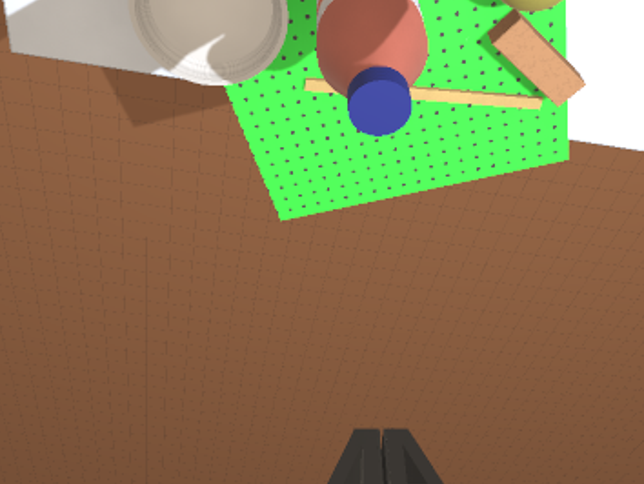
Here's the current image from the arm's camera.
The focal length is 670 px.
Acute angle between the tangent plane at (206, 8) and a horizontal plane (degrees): 0°
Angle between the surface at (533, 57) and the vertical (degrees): 90°
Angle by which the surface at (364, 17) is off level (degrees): 65°
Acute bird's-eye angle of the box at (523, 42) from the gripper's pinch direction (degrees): 41°
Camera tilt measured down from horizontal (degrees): 47°
